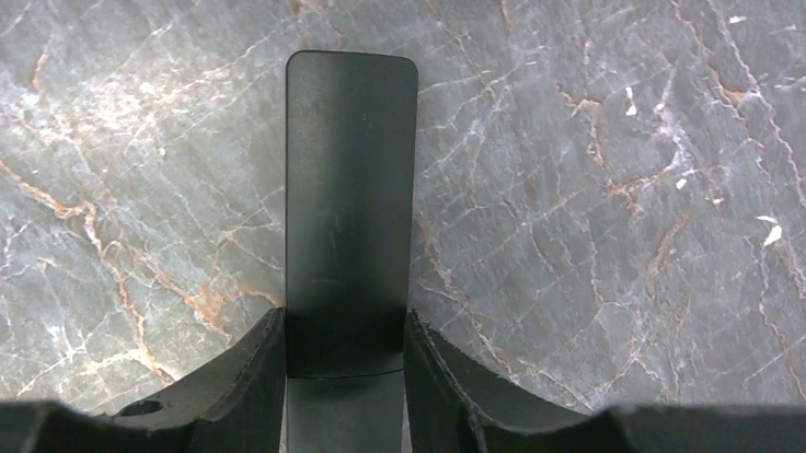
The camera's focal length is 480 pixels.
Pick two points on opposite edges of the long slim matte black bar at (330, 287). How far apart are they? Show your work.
Real size ≈ 3.7 cm
Edges: (286, 287), (407, 289)
Size in pixels = √((407 − 286)² + (289 − 287)²) = 121 px
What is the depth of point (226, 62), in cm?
13.9
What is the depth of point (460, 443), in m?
0.07
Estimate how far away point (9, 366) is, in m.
0.15
